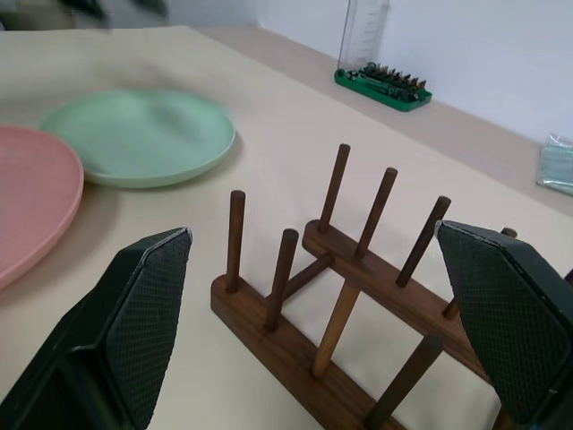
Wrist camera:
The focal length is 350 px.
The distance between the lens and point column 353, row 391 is 21 cm.
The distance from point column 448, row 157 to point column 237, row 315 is 38 cm.
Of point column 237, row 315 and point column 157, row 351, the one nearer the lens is point column 157, row 351.
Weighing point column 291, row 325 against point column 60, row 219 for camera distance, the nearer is point column 291, row 325.
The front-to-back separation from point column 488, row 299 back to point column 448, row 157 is 40 cm.
